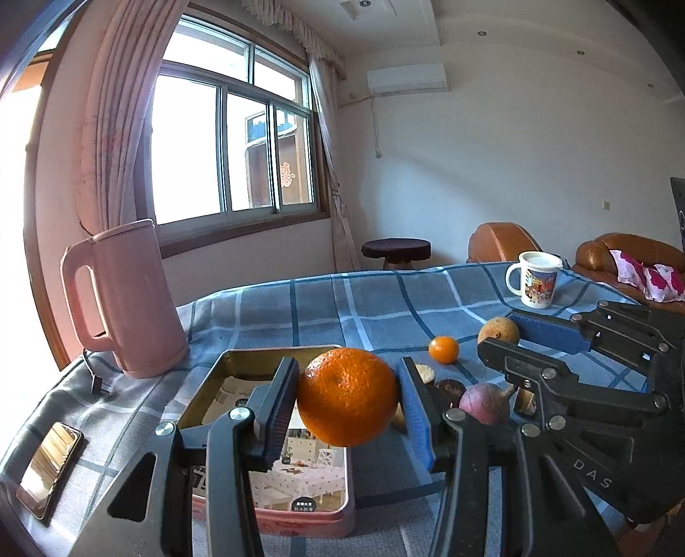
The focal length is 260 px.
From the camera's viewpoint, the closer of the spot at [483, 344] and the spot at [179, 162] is the spot at [483, 344].
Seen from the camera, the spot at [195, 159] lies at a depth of 1.153 metres.
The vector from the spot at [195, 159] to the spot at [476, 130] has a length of 2.380 metres.
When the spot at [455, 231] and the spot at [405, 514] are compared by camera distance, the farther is the spot at [455, 231].
